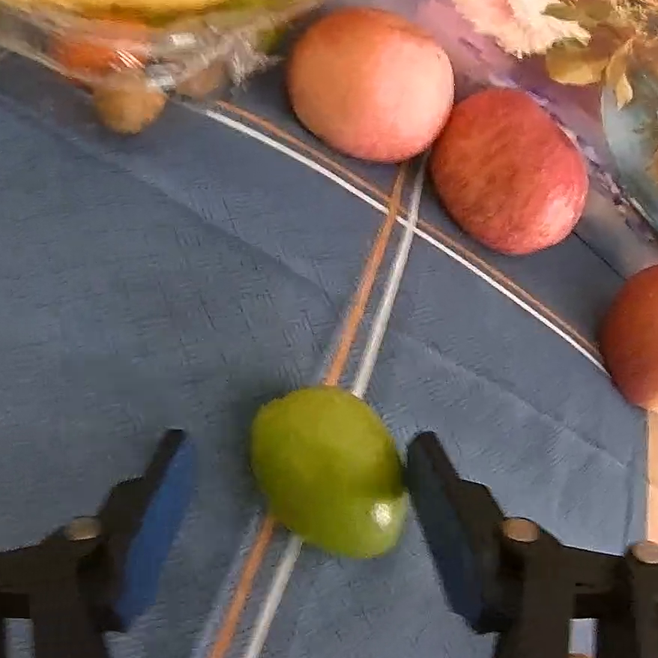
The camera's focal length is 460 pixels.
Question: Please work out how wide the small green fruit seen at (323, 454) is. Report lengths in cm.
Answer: 3.6 centimetres.

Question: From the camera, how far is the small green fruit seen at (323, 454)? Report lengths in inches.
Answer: 4.3 inches.

